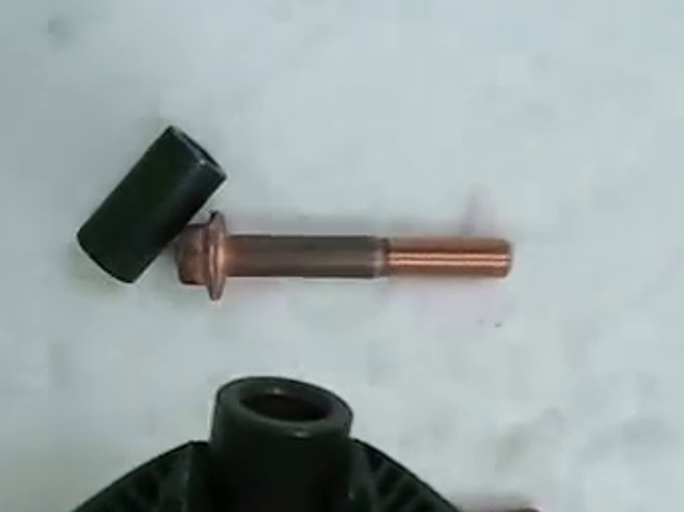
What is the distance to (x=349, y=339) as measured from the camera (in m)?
0.212

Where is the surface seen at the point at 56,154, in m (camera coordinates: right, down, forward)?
(-0.069, -0.025, 0.217)

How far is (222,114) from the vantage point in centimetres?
21.2

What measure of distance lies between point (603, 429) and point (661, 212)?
0.049 m

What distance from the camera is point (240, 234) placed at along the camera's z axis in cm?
21.2

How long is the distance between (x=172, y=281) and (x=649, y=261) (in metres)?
0.108

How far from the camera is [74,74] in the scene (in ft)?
0.705

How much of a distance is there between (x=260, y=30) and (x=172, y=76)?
0.075 ft

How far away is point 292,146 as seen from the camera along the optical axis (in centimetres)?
21.0

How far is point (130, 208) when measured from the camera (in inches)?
7.73

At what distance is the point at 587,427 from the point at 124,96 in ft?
0.430

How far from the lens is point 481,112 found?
20.4 centimetres

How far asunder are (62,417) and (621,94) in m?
0.150

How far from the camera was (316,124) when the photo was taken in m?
0.209

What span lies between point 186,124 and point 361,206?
4.5 cm

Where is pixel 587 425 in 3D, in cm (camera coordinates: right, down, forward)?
(5.5, 3.8, 20.7)

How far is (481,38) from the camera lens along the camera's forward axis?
0.666 ft

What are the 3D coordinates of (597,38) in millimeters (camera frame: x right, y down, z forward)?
(53, -45, 201)
